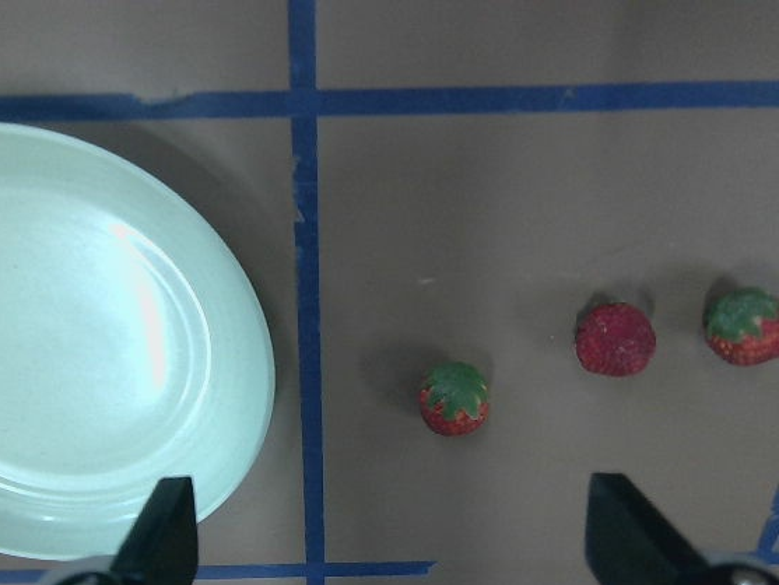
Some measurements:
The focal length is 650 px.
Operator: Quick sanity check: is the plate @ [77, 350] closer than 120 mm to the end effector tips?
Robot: No
